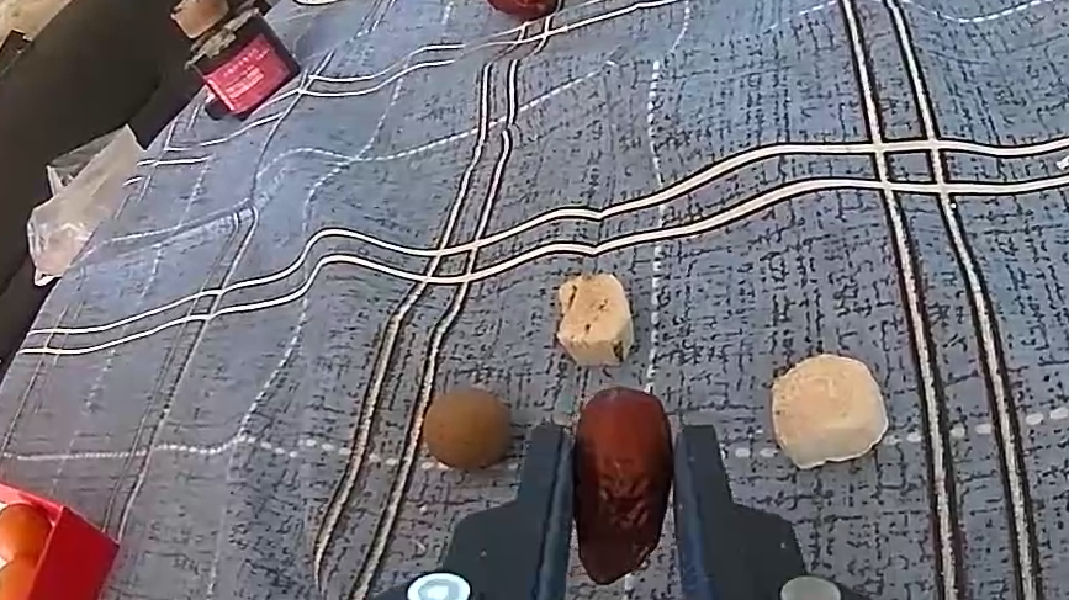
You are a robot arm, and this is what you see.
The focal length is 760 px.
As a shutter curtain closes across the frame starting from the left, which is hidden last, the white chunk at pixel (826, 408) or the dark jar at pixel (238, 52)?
The white chunk.
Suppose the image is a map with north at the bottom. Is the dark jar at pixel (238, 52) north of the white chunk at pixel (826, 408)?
No.
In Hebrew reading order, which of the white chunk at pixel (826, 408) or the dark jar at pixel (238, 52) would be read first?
The white chunk.
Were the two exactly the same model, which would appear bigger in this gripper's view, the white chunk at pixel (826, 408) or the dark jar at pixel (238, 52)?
The white chunk.
